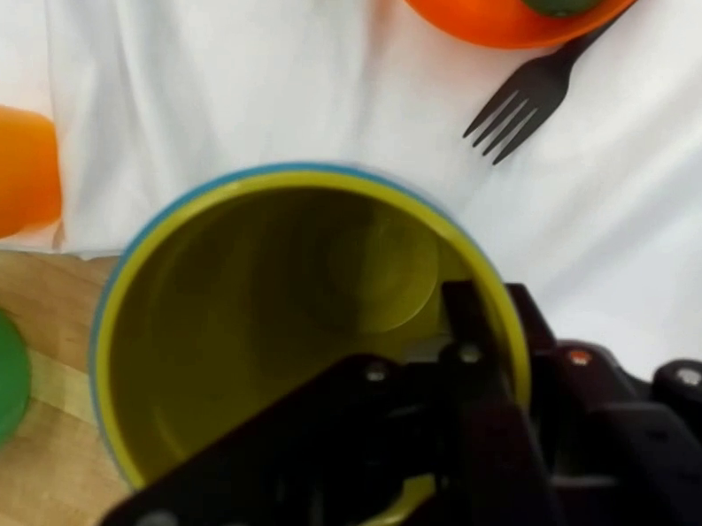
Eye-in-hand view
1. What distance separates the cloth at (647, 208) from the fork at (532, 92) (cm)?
About 7.4 cm, straight-line.
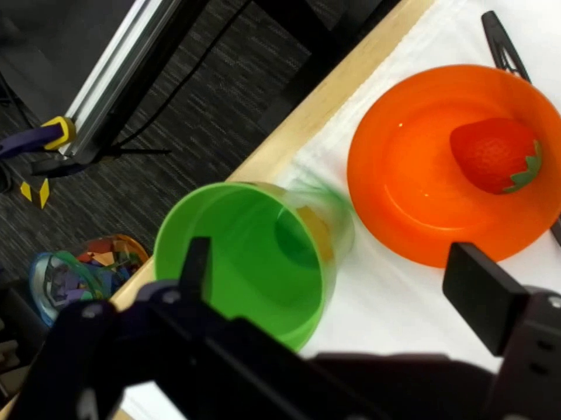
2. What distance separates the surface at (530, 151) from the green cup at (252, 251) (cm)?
About 18.2 cm, straight-line.
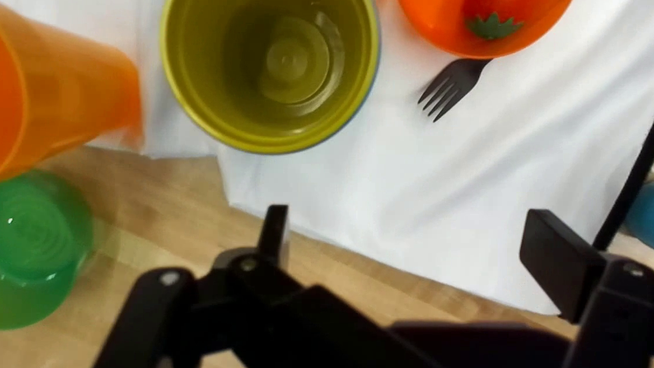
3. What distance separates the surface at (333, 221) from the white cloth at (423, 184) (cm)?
About 7.7 cm, straight-line.
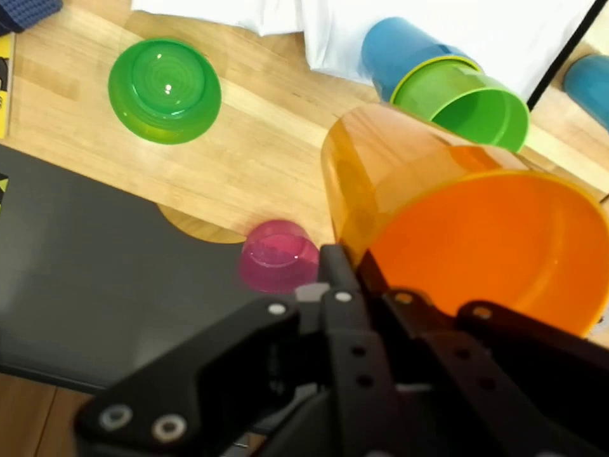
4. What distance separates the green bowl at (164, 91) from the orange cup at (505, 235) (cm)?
About 42.5 cm, straight-line.
